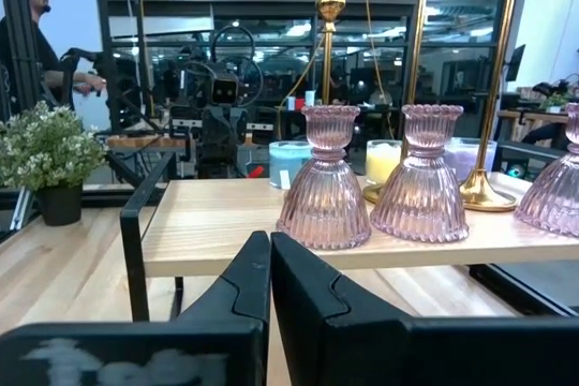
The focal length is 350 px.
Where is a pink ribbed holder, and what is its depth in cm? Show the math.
Pixel: (324, 218)
Endpoints: (323, 106), (323, 248)
Size in the image = 248 − 106 = 142 px
Actual size ≈ 9.5 cm
Depth = focal length × actual size ÷ size in the image = 350 × 9.5 ÷ 142 = 23.4 cm
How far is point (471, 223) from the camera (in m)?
0.27
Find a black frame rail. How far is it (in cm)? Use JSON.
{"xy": [162, 167], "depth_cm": 31.9}
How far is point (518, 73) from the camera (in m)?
3.65
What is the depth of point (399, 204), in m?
0.25
